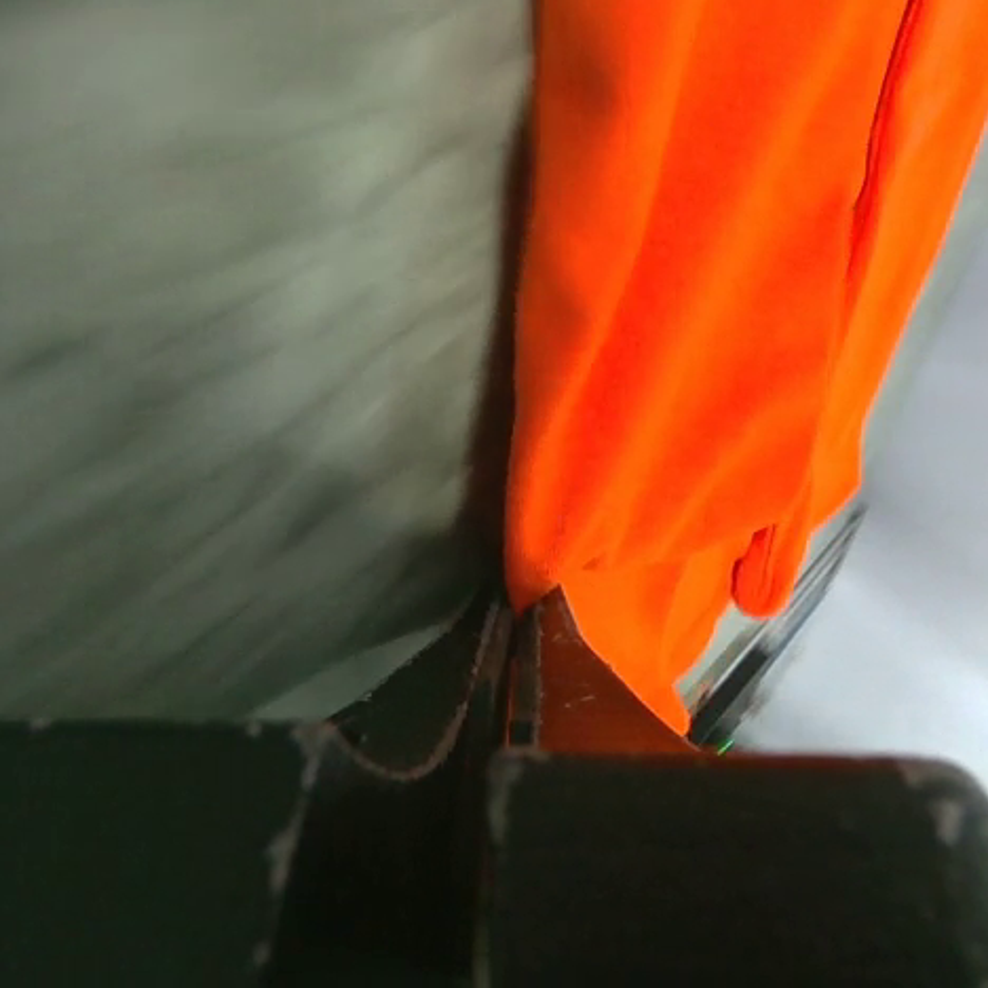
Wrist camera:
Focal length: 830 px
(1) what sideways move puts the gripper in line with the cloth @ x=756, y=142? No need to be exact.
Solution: Right by 37 mm
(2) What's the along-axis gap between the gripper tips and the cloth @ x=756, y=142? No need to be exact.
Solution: Around 42 mm
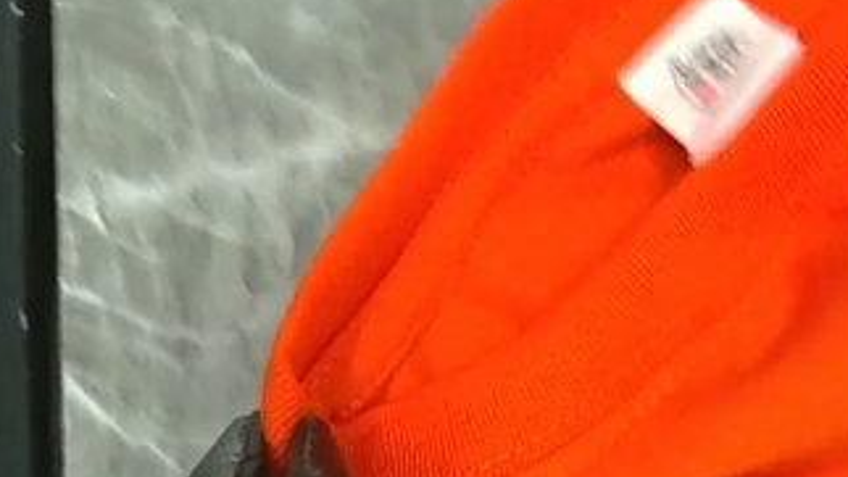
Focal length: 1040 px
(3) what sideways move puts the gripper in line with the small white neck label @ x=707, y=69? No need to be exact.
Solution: Right by 74 mm
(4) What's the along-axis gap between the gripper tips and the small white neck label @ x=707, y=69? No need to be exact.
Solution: Around 69 mm
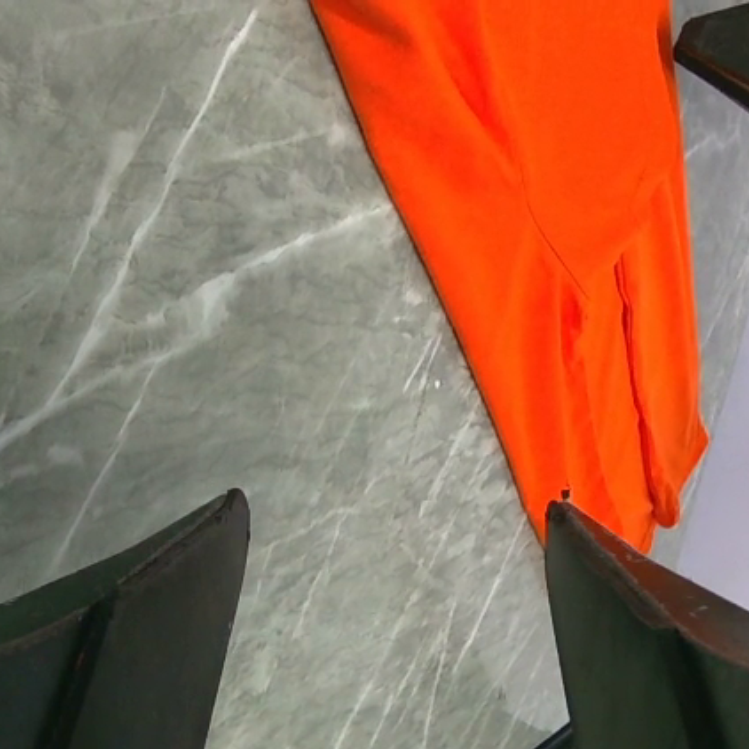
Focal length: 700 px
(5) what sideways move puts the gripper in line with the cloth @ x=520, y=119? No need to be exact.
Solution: Right by 42 mm
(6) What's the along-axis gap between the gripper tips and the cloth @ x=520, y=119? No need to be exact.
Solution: Around 183 mm
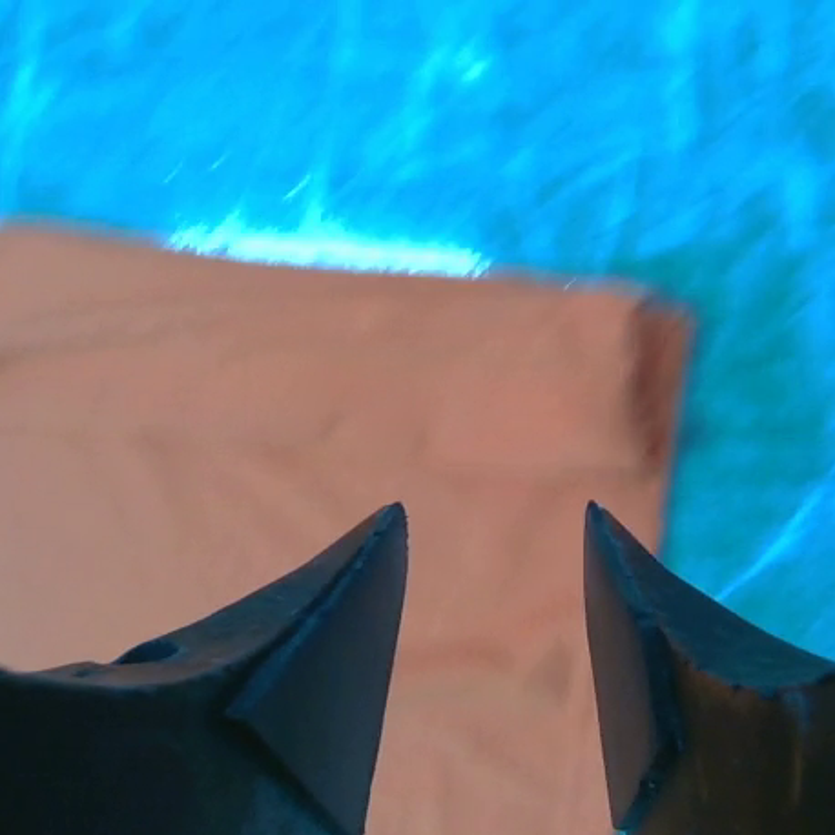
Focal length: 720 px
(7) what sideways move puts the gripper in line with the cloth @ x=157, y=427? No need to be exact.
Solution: Left by 124 mm
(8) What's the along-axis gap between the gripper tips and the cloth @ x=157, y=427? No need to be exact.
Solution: Around 83 mm
